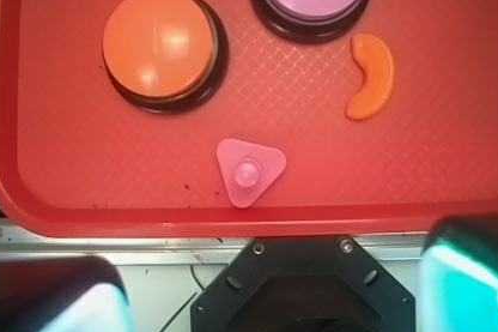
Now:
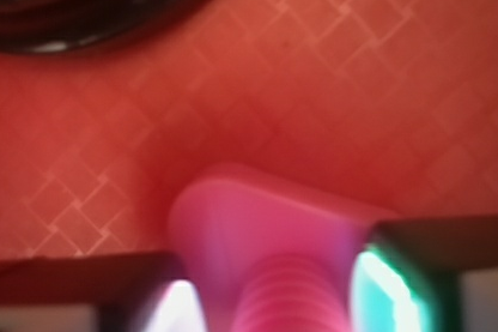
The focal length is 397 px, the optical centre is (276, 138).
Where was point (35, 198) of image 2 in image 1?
[160, 154]
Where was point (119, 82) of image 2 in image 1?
[186, 119]
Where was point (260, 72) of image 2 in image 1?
[225, 114]
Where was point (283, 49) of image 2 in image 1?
[231, 108]
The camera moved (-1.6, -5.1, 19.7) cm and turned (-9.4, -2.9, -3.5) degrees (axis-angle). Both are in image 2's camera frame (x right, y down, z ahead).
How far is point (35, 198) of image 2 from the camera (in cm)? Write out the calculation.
In image 1: (160, 154)
Lens distortion: too large to triangulate
Depth ≈ 7.9 cm
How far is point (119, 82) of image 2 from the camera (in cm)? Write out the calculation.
In image 1: (186, 119)
Lens distortion: small
Without the rotation = (186, 119) rotated by (9.4, 2.9, 3.5) degrees = (208, 48)
Shift in x = 208 - 119 = 89 px
Pixels from centre = 208 - 276 = -68 px
Depth = (focal length · move right - pixels from centre · move ahead) / shift = (397 · (-1.6) - (-68) · 19.7) / 89 = (-635.2 - (-1339.6)) / 89 = 704.4 / 89 = 7.9 cm
